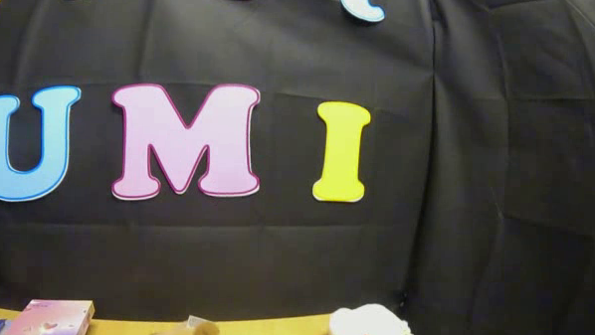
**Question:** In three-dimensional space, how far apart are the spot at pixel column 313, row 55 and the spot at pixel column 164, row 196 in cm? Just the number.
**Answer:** 60.1

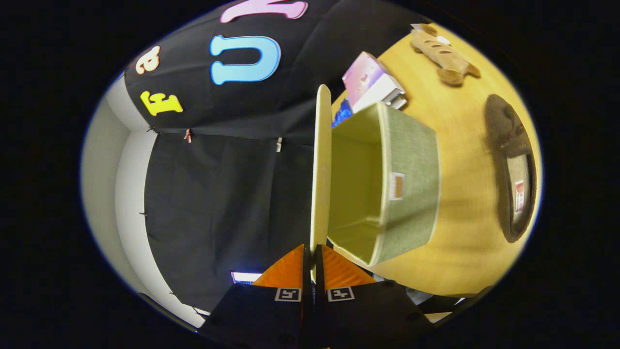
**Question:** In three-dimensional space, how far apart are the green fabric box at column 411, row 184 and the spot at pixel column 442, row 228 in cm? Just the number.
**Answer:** 16.3

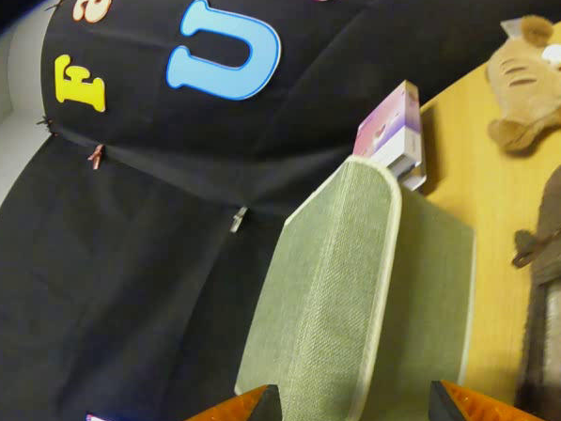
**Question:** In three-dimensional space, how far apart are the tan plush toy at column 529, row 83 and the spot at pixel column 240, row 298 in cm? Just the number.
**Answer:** 105.7

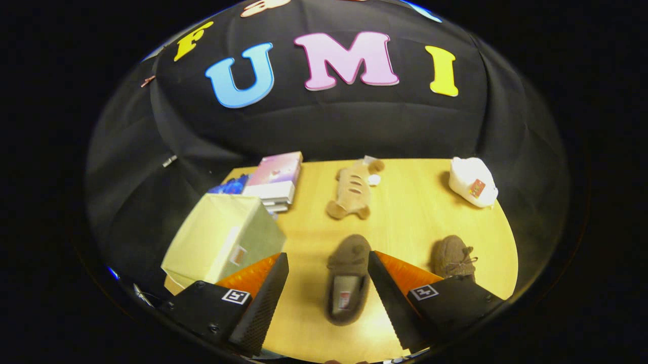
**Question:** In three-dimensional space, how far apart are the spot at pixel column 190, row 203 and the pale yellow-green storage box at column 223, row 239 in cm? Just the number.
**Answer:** 70.9

